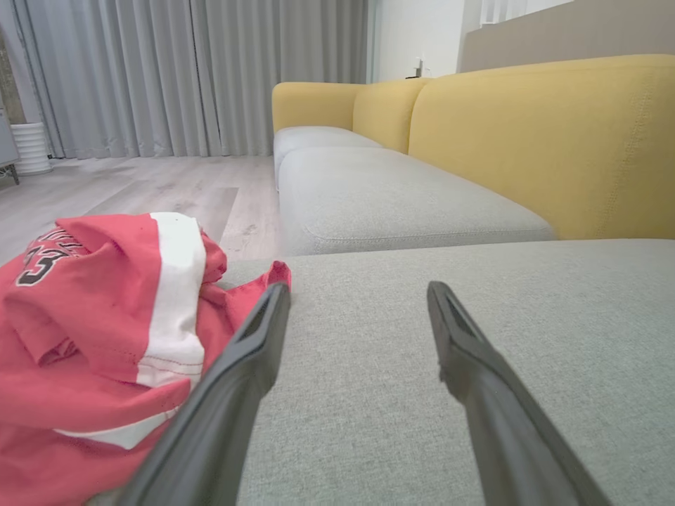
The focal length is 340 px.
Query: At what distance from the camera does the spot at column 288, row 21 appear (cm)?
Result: I'd say 317.6cm.
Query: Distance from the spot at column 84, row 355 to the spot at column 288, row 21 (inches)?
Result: Estimated: 145.4in.
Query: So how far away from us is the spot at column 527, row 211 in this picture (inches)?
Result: About 29.5in from the camera.
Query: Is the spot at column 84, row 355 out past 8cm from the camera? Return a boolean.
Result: True
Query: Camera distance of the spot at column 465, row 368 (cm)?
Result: Close to 7.5cm.
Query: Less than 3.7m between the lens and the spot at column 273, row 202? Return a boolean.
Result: True
